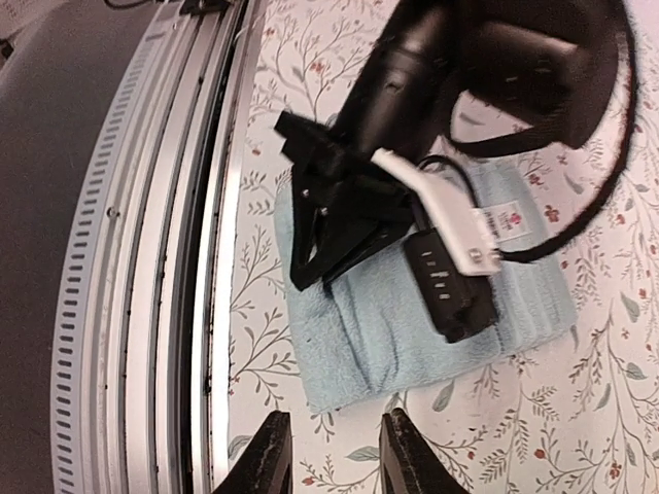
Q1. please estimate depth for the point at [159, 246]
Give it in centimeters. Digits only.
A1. 26.9

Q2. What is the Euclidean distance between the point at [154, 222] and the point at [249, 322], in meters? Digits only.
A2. 0.123

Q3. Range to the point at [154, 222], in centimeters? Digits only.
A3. 27.7

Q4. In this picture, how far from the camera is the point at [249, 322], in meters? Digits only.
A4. 0.248

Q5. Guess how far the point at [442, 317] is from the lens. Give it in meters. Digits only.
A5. 0.139

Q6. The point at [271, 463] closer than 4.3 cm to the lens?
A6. no

